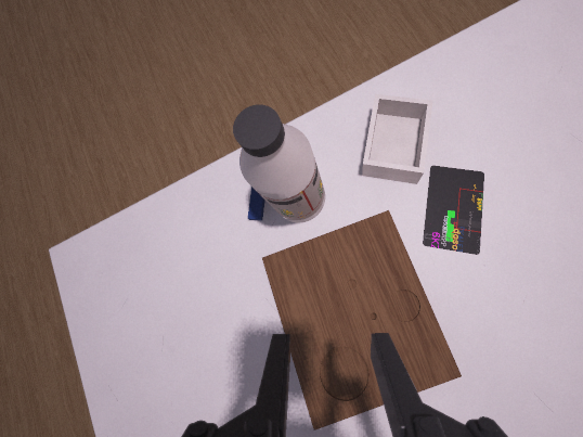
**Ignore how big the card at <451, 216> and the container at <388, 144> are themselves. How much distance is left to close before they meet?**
11 mm.

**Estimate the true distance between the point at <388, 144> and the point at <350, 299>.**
166 mm.

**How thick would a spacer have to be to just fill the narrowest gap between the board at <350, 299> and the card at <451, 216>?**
19 mm.

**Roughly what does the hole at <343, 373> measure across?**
45 mm.

